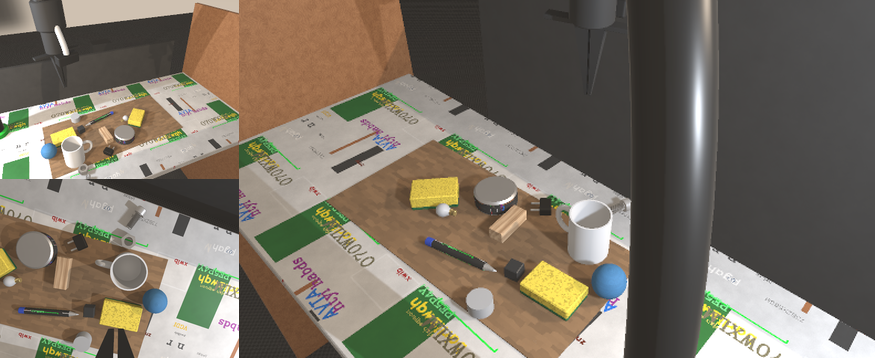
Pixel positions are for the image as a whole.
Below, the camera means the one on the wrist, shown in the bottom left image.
How distant is the block at pixel (89,310) from pixel (93,286)? Tell me briefly. ~60 mm
In this picture, how far from the camera is the nut at pixel (133,239)? Tell me briefly. Around 390 mm.
Where along the depth axis is the block at pixel (89,310), counting from the camera? Tell me briefly. Around 404 mm.
What's the range from the camera to the bolt at pixel (136,216)? Answer in a sentence. It's 384 mm away.
What is the depth value of the charger at pixel (79,242)? Answer in a sentence. That's 390 mm.
Any idea how far the bolt at pixel (136,216) is from the sponge at pixel (121,314)? Tell me briefly. Roughly 233 mm in a straight line.
Please report the distance between the lens and the ball at pixel (154,301). Answer in a sentence. Its depth is about 367 mm.
The sponge at pixel (121,314) is how far from the camera? Answer in a sentence. The depth is 404 mm.
